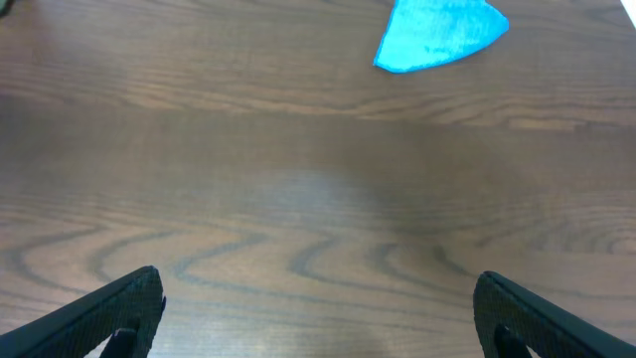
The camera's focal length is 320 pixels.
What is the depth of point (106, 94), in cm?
47.0
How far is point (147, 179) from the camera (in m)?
0.417
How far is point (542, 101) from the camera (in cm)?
48.8
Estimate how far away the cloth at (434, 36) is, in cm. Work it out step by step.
True span ≈ 18.0 cm
Edge pixels: (384, 36), (499, 36)
Apparent span = 499 − 384 = 115 px
Depth = focal length × true span / apparent span = 320 × 18.0 / 115 = 50.1 cm
